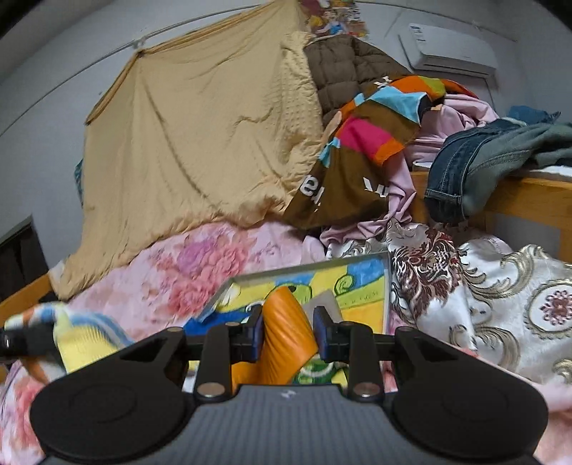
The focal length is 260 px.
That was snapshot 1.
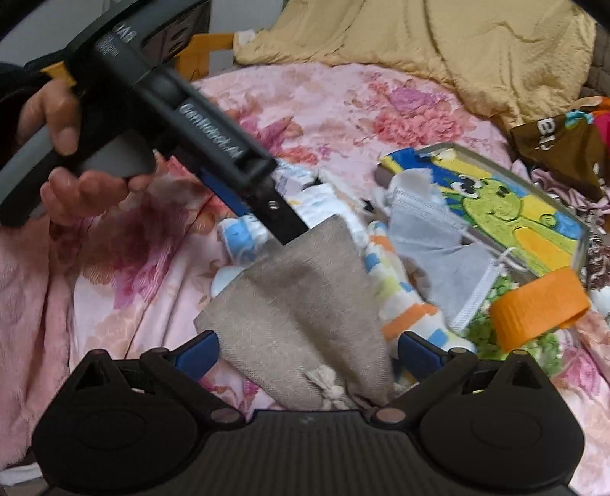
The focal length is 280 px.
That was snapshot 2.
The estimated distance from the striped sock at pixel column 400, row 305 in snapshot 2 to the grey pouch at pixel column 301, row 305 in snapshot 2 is 57 mm.
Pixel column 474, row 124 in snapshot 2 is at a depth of 602 mm.
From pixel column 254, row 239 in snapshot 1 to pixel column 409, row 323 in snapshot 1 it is 523 mm.
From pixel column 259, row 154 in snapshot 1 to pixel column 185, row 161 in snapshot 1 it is 292 mm.
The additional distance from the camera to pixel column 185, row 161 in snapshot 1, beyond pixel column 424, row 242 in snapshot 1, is 553 mm.
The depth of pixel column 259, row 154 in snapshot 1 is 965 mm.
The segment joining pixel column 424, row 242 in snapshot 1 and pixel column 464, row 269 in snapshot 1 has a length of 115 mm.
